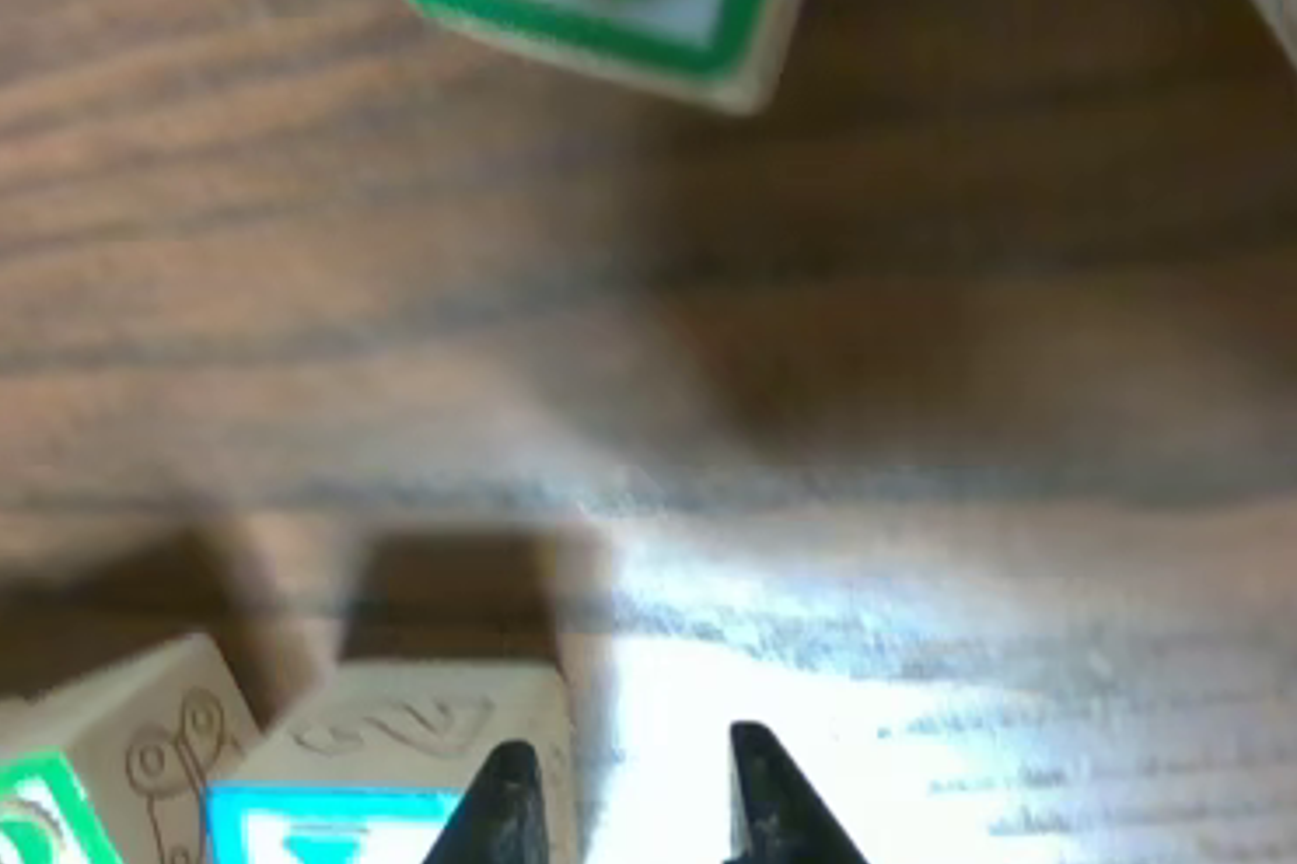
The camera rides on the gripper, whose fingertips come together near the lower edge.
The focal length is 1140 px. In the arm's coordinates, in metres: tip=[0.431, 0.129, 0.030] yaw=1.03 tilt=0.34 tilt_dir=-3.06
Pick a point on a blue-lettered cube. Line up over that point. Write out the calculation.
Blue-lettered cube: at (326, 813)
Where the gripper would land: (668, 668)
Gap right in the image ≈ -0.029 m
Gap up in the image ≈ -0.006 m
Image right, in the arm's axes = (cos(yaw), sin(yaw)) = (cos(1.03), sin(1.03)) = (0.515, 0.857)
Image up, in the arm's axes = (-sin(yaw), cos(yaw)) = (-0.857, 0.515)
Move = gap right × image right + gap up × image up = -0.029 × (0.515, 0.857) + (-0.006) × (-0.857, 0.515) = (-0.010, -0.028) m
Target = tip + move = (0.431, 0.129) + (-0.010, -0.028) = (0.421, 0.101) m
Length of the move = √((-0.010)² + (-0.028)²) = 0.030 m
Lined up already (within 0.02 m)? 0.030 ≥ 0.02, so no
